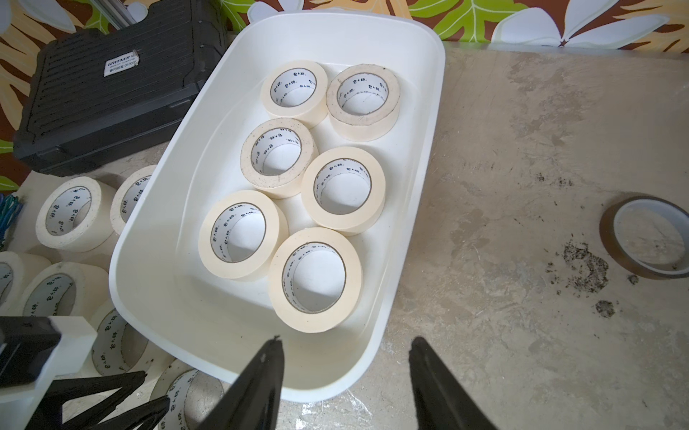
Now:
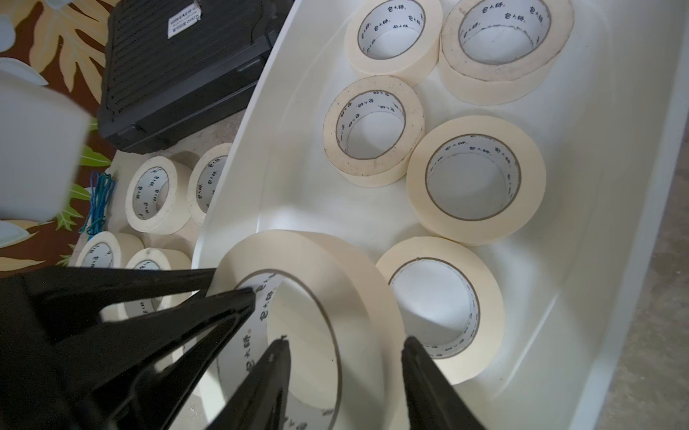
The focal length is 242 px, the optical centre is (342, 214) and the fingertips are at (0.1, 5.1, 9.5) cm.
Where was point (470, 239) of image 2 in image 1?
[341, 226]
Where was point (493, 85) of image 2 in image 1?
[357, 128]
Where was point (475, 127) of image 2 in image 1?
[346, 154]
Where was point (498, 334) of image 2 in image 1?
[357, 290]
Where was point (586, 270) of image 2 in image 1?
[397, 236]
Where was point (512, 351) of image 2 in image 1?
[370, 304]
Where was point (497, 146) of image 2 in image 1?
[360, 166]
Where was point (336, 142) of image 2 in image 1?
[250, 163]
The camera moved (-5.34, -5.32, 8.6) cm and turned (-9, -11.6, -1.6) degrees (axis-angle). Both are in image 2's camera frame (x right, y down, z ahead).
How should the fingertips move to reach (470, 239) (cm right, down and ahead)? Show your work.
Same point in image 1: (341, 226)
Lens distortion: small
Corrected for the turn = (341, 226) rotated by (9, 11.6, 1.6) degrees = (391, 188)
Disparity in x = 391 - 470 = -79 px
Pixels from centre = 391 - 342 = 49 px
Depth = (focal length * move right - pixels from centre * move ahead) / disparity = (242 * (-5.34) - 49 * 8.6) / (-79) = (-1292.28 - 421.4) / (-79) = -1713.68 / (-79) = 21.7 cm
Right of the camera = (x - centre x) * depth / focal length = (470 - 342) * 21.7 / 242 = 11.5 cm
Down from the camera = (y - centre y) * depth / focal length = (239 - 214) * 21.7 / 242 = 2.2 cm
Offset = (right, down, depth) - fingertips = (11.5, 2.2, 21.7) - (0.1, 5.1, 9.5) = (11.4, -2.9, 12.2) cm
If I closed now, would that point be between the fingertips? no
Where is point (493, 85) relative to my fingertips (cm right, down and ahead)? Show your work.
Same point in image 1: (357, 128)
Lens distortion: small
Corrected for the turn = (357, 128) rotated by (9, 11.6, 1.6) degrees = (414, 79)
Disparity in x = 414 - 493 = -79 px
Pixels from centre = 414 - 342 = 72 px
Depth = (focal length * move right - pixels from centre * move ahead) / disparity = (242 * (-5.34) - 72 * 8.6) / (-79) = (-1292.28 - 619.2) / (-79) = -1911.48 / (-79) = 24.2 cm
Right of the camera: about 15.1 cm
Down from the camera: about -12.1 cm
Offset = (right, down, depth) - fingertips = (15.1, -12.1, 24.2) - (0.1, 5.1, 9.5) = (15.0, -17.2, 14.7) cm
If I closed now, would that point be between the fingertips? no
